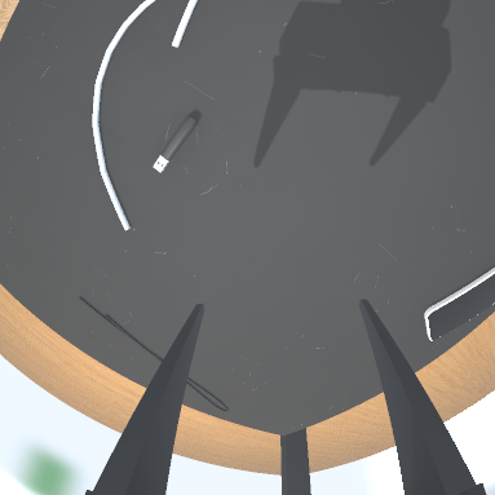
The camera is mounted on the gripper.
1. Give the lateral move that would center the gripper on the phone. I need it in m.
0.242 to the right
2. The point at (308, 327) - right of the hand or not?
yep
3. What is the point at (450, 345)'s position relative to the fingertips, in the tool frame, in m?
0.272 to the right, then 0.192 down, then 0.106 forward
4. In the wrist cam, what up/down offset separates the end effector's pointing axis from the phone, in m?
0.090 down
